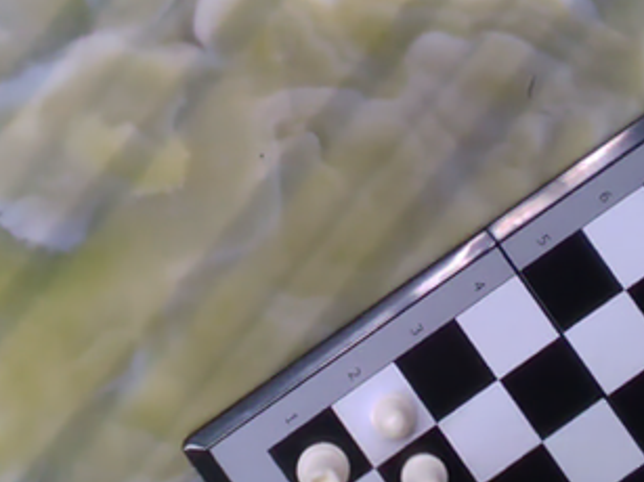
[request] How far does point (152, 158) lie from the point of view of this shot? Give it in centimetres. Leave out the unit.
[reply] 29.6
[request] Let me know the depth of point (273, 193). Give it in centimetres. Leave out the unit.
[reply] 29.5
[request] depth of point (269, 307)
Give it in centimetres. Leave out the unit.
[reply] 29.4
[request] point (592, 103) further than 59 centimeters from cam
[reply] No.
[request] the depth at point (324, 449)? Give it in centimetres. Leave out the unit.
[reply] 27.3
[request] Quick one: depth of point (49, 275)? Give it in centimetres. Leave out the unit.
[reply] 29.5
